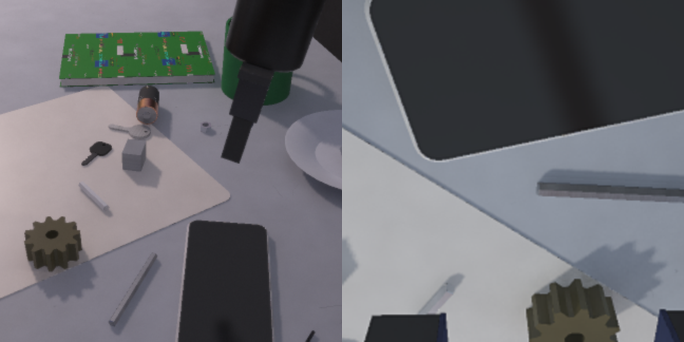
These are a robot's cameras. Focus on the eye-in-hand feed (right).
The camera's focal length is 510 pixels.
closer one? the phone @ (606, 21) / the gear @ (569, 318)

The phone is nearer.

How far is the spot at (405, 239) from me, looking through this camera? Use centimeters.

I'd say 25.5 cm.

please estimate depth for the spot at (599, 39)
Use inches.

It's roughly 7.7 in from the lens.

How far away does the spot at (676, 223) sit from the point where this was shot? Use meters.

Around 0.261 m.

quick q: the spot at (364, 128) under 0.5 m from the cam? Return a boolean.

true

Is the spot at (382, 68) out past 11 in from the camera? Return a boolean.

false

